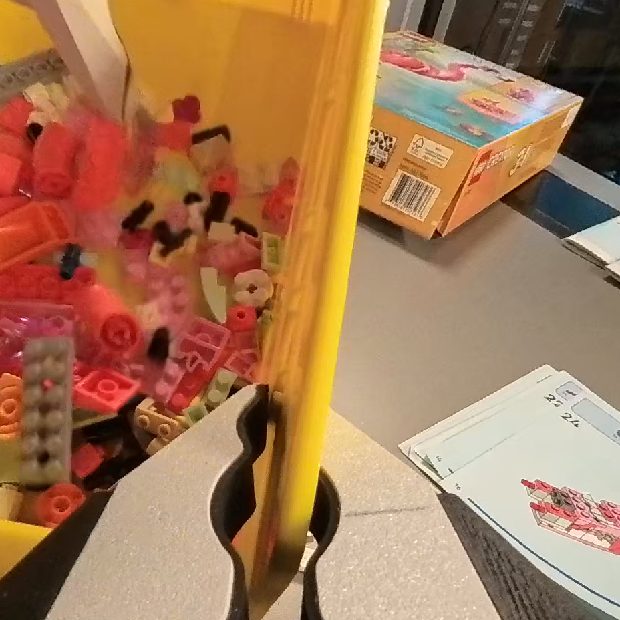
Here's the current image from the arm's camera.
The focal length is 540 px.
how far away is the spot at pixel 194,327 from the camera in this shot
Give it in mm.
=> 204 millimeters
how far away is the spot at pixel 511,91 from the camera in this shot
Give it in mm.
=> 513 millimeters
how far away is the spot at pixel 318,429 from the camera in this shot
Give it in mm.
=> 100 millimeters
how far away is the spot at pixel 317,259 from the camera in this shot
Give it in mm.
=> 124 millimeters
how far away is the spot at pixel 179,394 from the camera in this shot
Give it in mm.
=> 192 millimeters
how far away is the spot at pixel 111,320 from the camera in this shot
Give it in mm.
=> 197 millimeters
